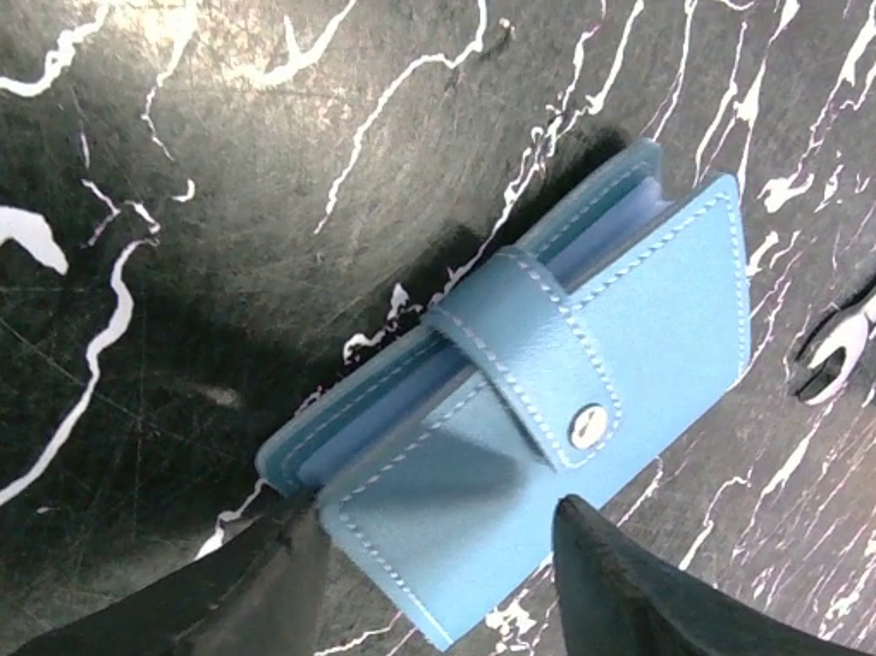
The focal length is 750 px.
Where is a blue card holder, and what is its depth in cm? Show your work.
Pixel: (582, 346)
Endpoints: (348, 555), (737, 192)
Size in the image = sqrt((737 - 348)**2 + (555 - 192)**2) = 532 px
Real size ~ 10.4 cm
Distance from the camera = focal length * real size / size in the image = 750 * 10.4 / 532 = 14.7 cm
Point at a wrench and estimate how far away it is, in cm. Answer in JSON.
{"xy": [835, 350], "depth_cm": 26.6}
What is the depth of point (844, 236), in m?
0.233
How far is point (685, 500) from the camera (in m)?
0.260
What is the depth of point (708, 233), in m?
0.148
